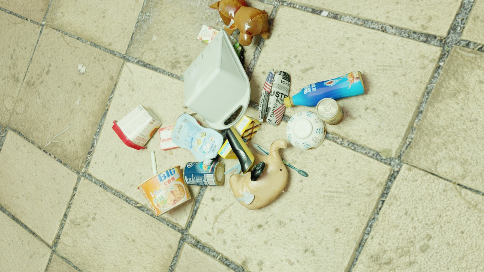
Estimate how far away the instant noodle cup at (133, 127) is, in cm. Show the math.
Edge pixels: (121, 140), (152, 112)
Real span ≈ 14.3 cm
Span in the image = √((152 - 121)² + (140 - 112)²) = 42 px
Focal length ≈ 350 px
Depth = focal length × real span / span in the image = 350 × 14.3 / 42 = 119.2 cm
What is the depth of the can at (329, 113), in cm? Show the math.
Edge pixels: (316, 111), (343, 111)
Real span ≈ 7.2 cm
Span in the image = 343 - 316 = 27 px
Depth = focal length × real span / span in the image = 350 × 7.2 / 27 = 93.3 cm
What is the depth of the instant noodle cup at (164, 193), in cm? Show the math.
Edge pixels: (140, 192), (182, 170)
Real span ≈ 14.6 cm
Span in the image = √((182 - 140)² + (192 - 170)²) = 47 px
Depth = focal length × real span / span in the image = 350 × 14.6 / 47 = 108.7 cm
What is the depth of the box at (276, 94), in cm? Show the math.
Edge pixels: (281, 70), (268, 123)
Real span ≈ 16.0 cm
Span in the image = √((281 - 268)² + (123 - 70)²) = 55 px
Depth = focal length × real span / span in the image = 350 × 16.0 / 55 = 101.8 cm
